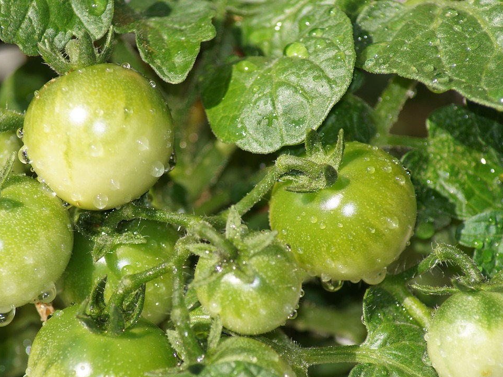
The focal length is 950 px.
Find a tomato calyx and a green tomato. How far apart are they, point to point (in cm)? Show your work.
Tomato calyx: at (77, 52), depth ≈ 20.7 cm
Green tomato: at (99, 136), depth ≈ 19.7 cm
Gap in the image plane ≈ 2.0 cm
Depth gap = 20.7 - 19.7 = 1.0 cm
Straight-line distance = sqrt(gap in the image plane^2 + depth gap^2) = sqrt(2.0^2 + 1.0^2) = 2.2 cm
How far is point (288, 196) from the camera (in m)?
0.213
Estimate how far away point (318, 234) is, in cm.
20.8
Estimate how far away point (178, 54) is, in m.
0.229
